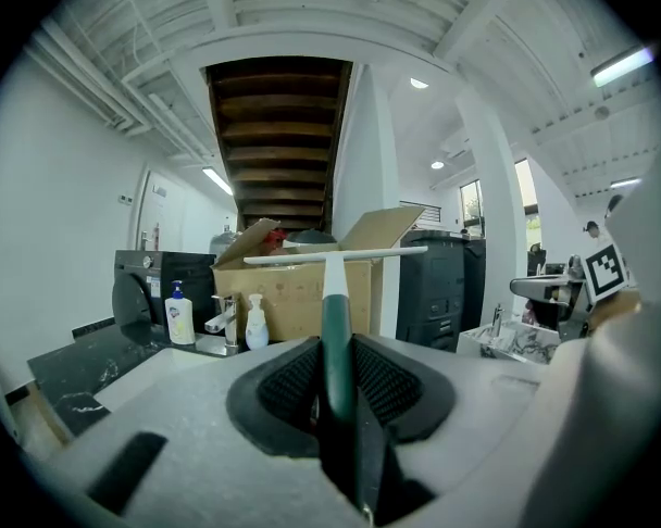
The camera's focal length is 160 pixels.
<question>How far is the squeegee seen at (334, 297) from where the picture was taken? Use centimetres. Return JSON.</question>
<answer>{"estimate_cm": 12}</answer>
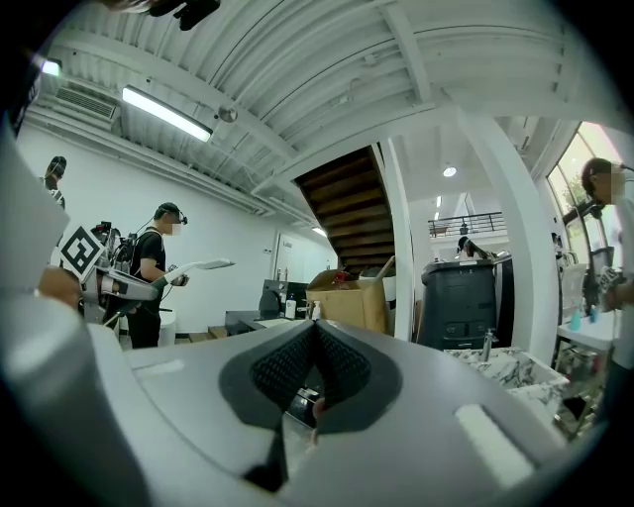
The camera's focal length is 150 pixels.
<question>How far is the spot at (253, 201) from where the picture was taken? Use centimetres. Return JSON.</question>
<answer>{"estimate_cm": 260}</answer>
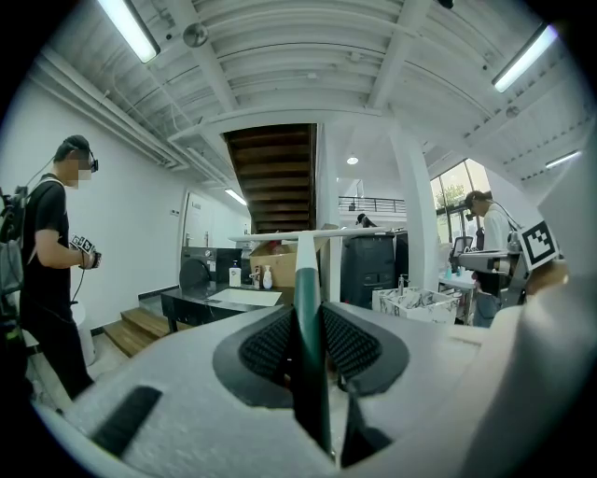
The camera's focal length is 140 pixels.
<question>How far is the blade seen at (280, 236) from where the picture was taken? Use centimetres. Return JSON.</question>
<answer>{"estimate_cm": 17}</answer>
